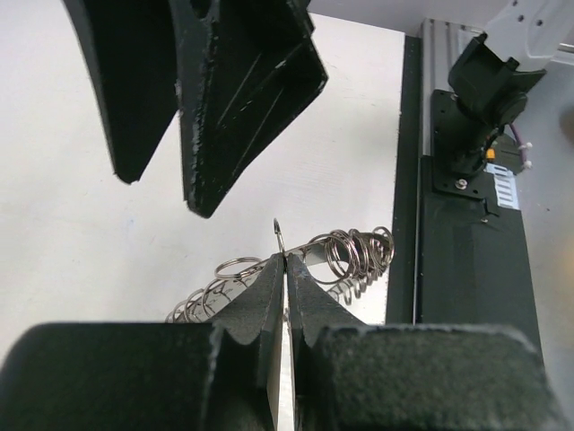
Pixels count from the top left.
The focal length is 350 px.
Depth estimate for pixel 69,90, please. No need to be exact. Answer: Maybe 0.50 m.
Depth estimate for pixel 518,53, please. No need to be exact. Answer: Maybe 0.35 m.
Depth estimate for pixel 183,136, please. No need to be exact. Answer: Maybe 0.13 m.
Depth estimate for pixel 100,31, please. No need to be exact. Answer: Maybe 0.14 m.
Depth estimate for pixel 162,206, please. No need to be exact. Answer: Maybe 0.42 m.
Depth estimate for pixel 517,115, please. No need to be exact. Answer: Maybe 0.41 m.
